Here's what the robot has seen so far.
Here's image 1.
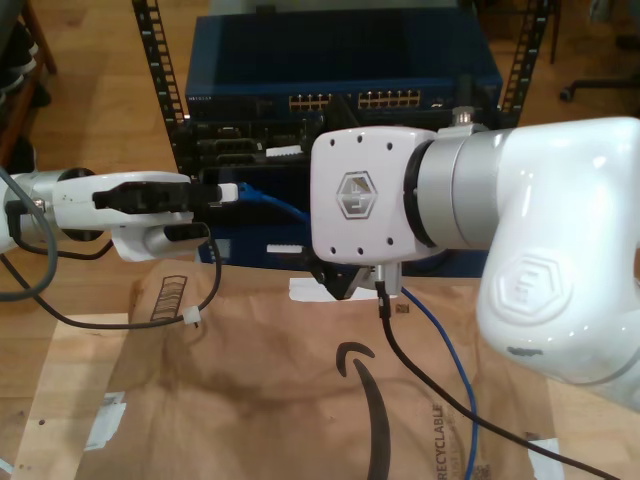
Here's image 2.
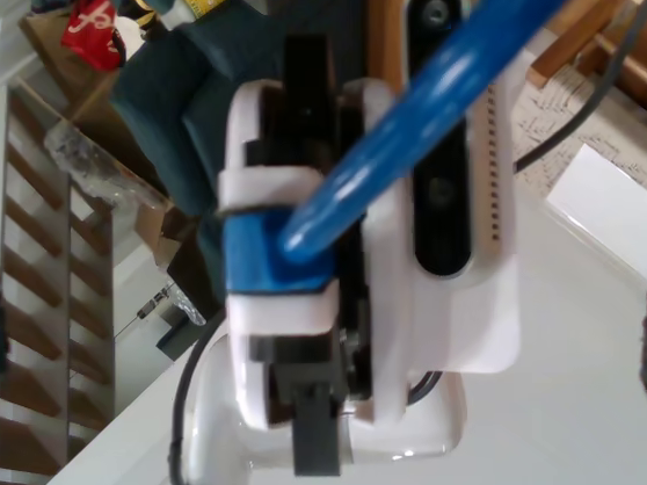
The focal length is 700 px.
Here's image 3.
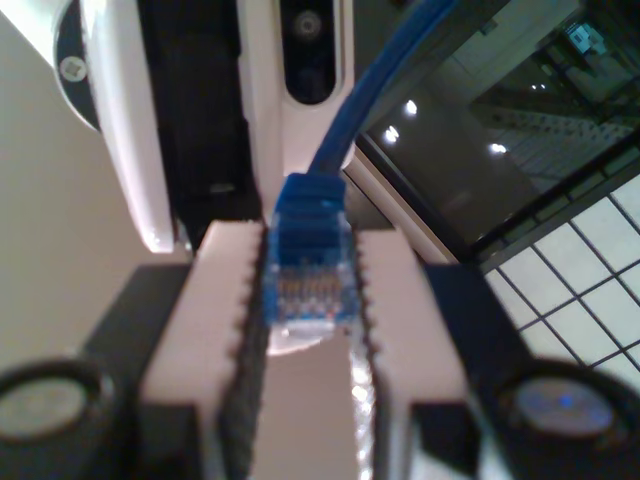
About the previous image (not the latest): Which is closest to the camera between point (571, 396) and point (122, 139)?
point (571, 396)
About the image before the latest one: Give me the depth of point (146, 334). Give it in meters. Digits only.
6.35
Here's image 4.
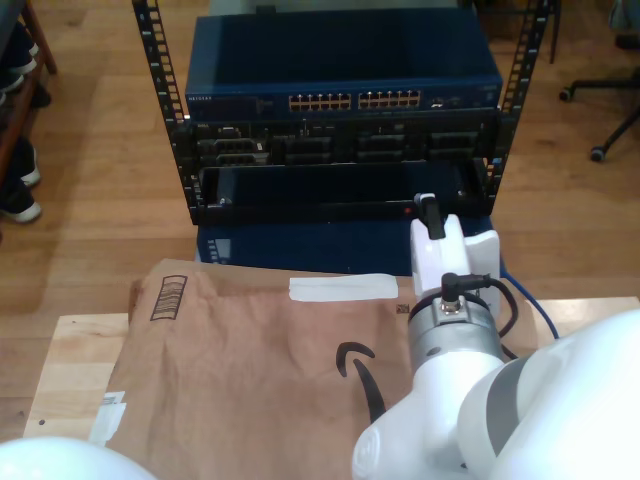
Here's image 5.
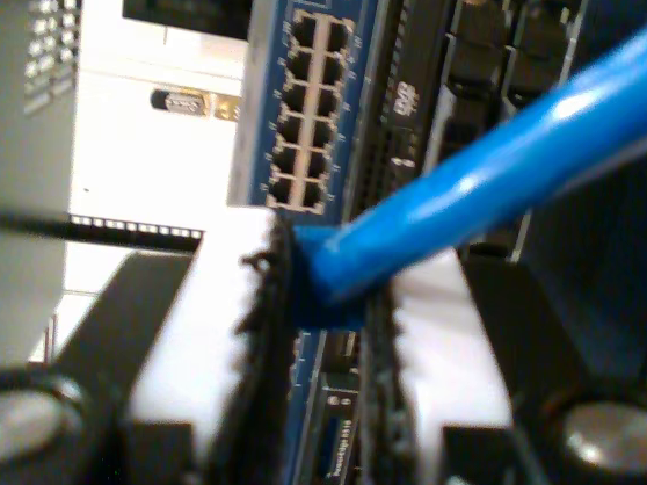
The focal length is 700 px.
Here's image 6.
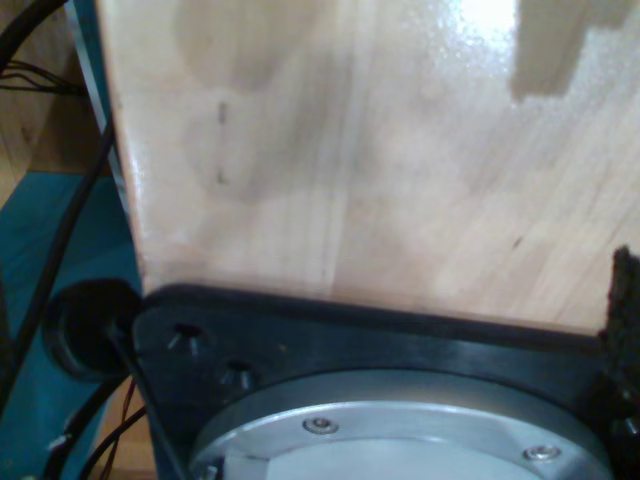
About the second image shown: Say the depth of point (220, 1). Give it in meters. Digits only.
2.20
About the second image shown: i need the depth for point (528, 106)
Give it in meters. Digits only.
1.54
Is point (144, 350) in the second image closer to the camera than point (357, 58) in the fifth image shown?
Nope
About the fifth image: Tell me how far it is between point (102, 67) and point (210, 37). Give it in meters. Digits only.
0.42
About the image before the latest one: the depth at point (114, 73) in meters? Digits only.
2.73
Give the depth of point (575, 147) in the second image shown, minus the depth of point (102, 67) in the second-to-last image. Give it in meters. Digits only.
-1.20
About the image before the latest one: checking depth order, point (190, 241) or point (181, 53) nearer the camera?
point (190, 241)
